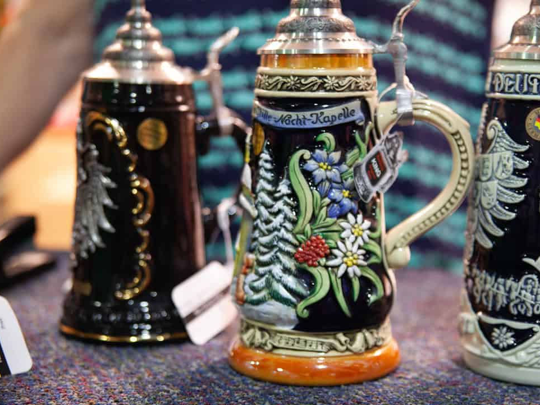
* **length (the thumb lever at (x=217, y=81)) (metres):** 0.051
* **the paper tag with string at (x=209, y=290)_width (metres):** 0.028
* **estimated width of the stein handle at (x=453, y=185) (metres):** 0.051
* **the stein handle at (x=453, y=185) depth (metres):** 0.584
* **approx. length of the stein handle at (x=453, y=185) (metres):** 0.078
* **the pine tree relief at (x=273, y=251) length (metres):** 0.085
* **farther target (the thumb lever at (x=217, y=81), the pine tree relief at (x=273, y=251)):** thumb lever
